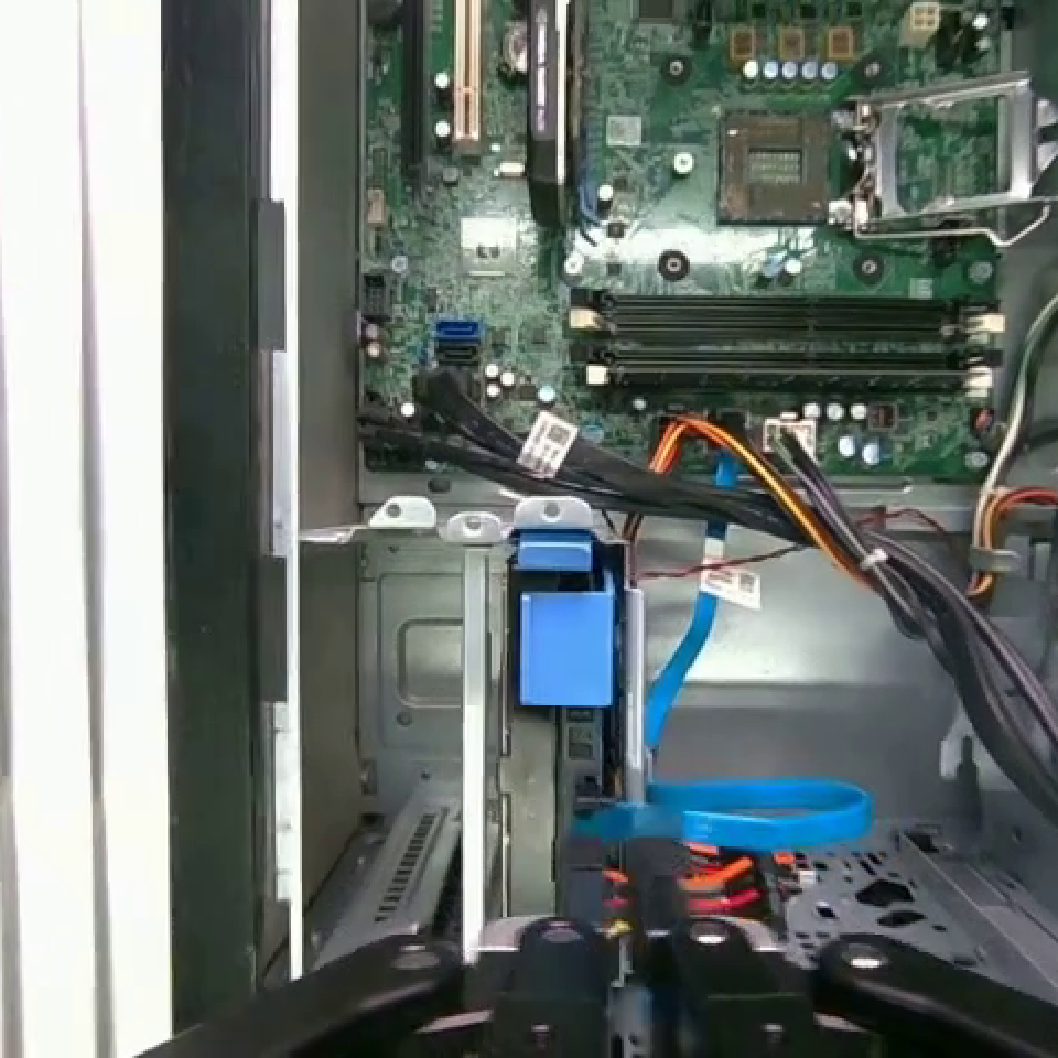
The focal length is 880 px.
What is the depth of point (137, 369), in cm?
36.1
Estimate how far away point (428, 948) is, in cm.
10.9
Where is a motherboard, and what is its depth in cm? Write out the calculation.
Position in the image: (622, 197)
Endpoints: (364, 226), (992, 240)
Size in the image = sqrt((992 - 364)^2 + (240 - 226)^2) = 628 px
Physical size: about 24.4 cm
Distance = focal length * physical size / size in the image = 880 * 24.4 / 628 = 34.2 cm
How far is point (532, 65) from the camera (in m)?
0.27
